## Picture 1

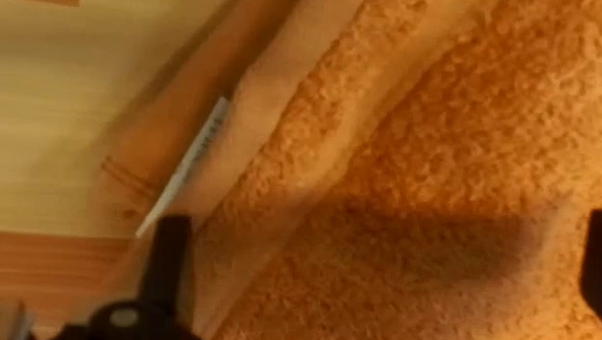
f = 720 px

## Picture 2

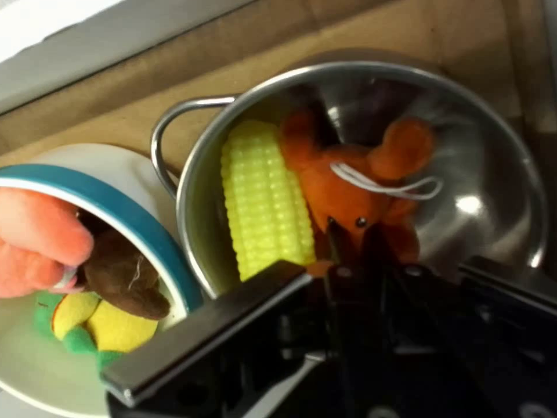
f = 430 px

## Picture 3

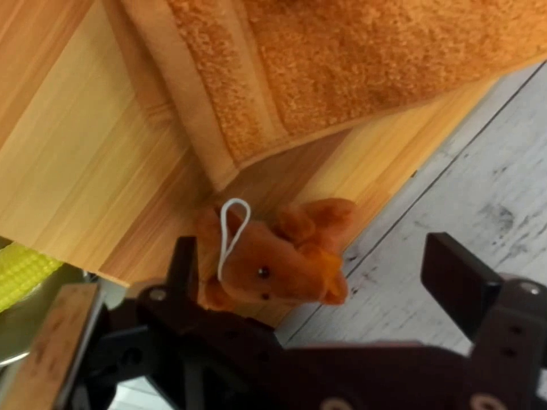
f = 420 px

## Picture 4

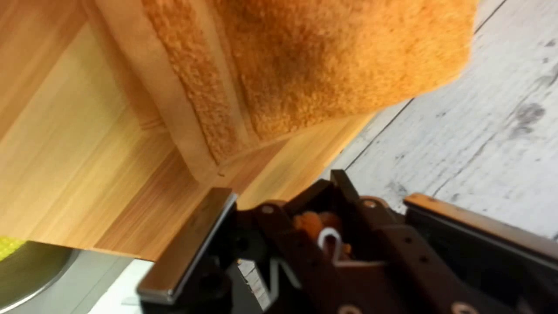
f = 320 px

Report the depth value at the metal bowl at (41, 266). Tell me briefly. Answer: Its depth is about 229 mm.
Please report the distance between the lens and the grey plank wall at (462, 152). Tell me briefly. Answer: 186 mm from the camera.
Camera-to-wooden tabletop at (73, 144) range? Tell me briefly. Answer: 133 mm.
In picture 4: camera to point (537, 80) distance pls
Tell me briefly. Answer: 178 mm, roughly.
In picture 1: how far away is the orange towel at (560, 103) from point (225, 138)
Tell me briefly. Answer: Around 77 mm.
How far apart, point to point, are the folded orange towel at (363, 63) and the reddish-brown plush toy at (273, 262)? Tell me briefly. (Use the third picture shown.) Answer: It's about 86 mm.
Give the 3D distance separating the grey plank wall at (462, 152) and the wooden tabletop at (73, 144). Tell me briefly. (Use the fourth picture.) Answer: Roughly 200 mm.
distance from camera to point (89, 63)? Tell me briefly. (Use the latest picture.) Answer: 119 mm from the camera.
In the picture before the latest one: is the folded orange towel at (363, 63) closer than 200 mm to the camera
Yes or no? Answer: yes
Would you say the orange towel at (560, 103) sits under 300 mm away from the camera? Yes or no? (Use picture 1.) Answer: yes
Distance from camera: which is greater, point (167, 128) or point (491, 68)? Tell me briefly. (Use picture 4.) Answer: The more distant is point (491, 68).
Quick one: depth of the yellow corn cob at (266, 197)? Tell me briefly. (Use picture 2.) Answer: Somewhere near 160 mm.
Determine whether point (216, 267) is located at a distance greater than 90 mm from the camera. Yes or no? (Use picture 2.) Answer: yes
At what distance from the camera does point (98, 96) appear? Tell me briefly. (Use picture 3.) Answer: That's 151 mm.
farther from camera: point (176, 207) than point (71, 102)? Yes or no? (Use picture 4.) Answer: yes
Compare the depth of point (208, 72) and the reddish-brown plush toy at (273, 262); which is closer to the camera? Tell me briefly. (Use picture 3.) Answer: Pretty sure it's point (208, 72).
